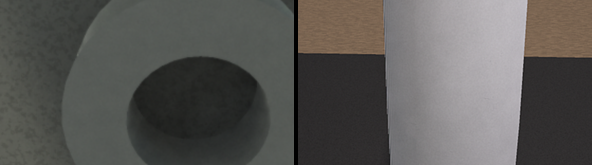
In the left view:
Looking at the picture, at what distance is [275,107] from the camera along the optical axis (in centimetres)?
10.9

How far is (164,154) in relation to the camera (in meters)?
0.12

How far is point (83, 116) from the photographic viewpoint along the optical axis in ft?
0.36

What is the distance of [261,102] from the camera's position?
121 mm

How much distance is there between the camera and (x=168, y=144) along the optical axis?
5.13 inches
